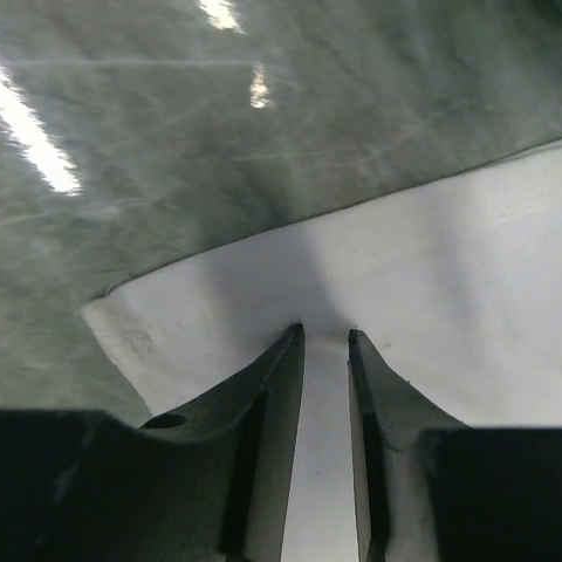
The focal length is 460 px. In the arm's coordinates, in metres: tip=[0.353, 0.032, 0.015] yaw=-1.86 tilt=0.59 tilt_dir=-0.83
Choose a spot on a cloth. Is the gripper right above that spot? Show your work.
Cloth: at (537, 287)
Going straight down, the gripper lands at: (319, 330)
Offset right in the image ≈ 0.086 m
Offset up in the image ≈ 0.007 m
Image right, in the arm's axes = (cos(yaw), sin(yaw)) = (cos(-1.86), sin(-1.86)) = (-0.285, -0.958)
Image up, in the arm's axes = (-sin(yaw), cos(yaw)) = (0.958, -0.285)
Move = offset right × image right + offset up × image up = 0.086 × (-0.285, -0.958) + 0.007 × (0.958, -0.285) = (-0.018, -0.084) m
Goal = tip + move = (0.353, 0.032) + (-0.018, -0.084) = (0.335, -0.052) m
Length of the move = √((-0.018)² + (-0.084)²) = 0.086 m
Lined up (within 0.02 m)? 0.086 ≥ 0.02, so no
